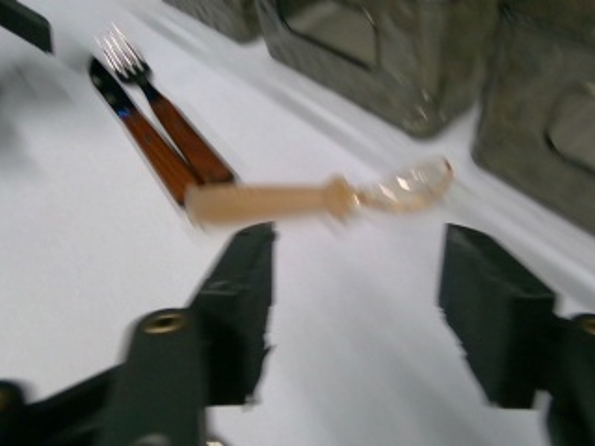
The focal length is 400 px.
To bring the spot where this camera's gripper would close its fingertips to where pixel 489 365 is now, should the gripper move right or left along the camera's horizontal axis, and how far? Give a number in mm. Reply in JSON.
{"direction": "right", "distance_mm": 22}

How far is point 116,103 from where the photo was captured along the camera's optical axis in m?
0.290

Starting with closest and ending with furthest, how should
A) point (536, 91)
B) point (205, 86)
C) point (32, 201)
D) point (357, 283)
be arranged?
1. point (536, 91)
2. point (357, 283)
3. point (32, 201)
4. point (205, 86)

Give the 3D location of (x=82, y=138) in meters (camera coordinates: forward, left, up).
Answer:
(0.279, 0.145, 0.057)

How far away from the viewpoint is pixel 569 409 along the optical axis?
2.30 inches

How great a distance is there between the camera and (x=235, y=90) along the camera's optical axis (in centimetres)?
27.8

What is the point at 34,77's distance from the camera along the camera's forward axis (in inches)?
13.57

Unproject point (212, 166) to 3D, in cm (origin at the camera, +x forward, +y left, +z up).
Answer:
(22.2, 4.6, 3.1)

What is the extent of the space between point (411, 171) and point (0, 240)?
0.232m

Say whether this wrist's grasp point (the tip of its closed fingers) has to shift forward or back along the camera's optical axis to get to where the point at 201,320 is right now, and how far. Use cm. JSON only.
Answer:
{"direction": "back", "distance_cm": 4.2}

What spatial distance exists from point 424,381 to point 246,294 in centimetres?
10.4

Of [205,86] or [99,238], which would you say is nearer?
[99,238]

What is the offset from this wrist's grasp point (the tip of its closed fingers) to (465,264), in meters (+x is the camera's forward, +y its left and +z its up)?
(-0.028, -0.021, 0.000)

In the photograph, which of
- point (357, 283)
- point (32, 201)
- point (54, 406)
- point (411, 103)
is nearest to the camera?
point (54, 406)

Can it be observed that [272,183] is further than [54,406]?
Yes

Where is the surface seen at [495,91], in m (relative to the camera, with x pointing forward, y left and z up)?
(0.162, -0.081, 0.054)

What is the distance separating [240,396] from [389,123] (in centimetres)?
18.8

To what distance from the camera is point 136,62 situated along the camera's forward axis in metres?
0.323

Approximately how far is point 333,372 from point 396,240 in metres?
0.065

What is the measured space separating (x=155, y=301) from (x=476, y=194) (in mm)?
160

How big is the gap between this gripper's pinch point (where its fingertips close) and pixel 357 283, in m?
0.067

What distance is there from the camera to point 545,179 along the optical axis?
166mm

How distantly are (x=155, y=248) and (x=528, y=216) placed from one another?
18.1cm

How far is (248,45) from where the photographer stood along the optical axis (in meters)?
0.309

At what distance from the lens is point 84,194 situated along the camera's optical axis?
0.245 m

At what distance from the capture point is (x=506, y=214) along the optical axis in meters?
0.180

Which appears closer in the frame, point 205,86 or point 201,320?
point 201,320
